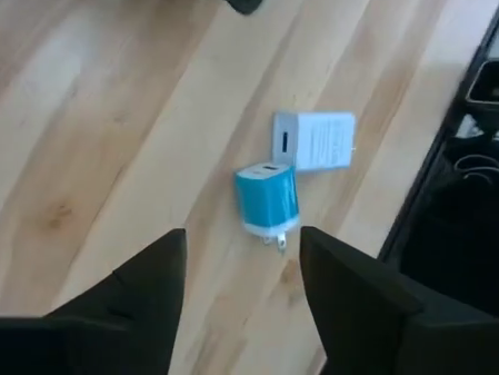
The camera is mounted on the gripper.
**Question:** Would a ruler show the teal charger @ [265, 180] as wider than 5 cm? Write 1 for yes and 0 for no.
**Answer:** 0

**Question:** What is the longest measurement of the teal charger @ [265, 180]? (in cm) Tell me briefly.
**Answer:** close to 4.5 cm

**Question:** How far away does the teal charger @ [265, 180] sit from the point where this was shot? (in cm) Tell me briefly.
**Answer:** Approximately 19.2 cm.

